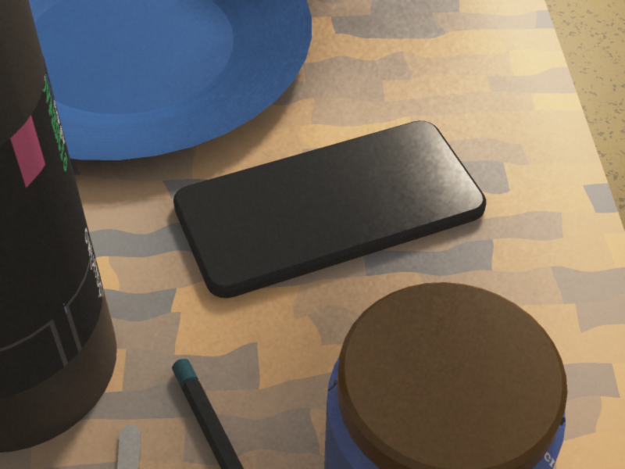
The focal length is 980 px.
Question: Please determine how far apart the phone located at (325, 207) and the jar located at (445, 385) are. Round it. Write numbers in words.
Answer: Eighteen centimetres

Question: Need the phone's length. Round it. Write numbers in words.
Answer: Fourteen centimetres

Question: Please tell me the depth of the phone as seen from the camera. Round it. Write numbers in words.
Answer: Forty-seven centimetres

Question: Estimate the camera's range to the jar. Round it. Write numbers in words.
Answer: Thirty-one centimetres

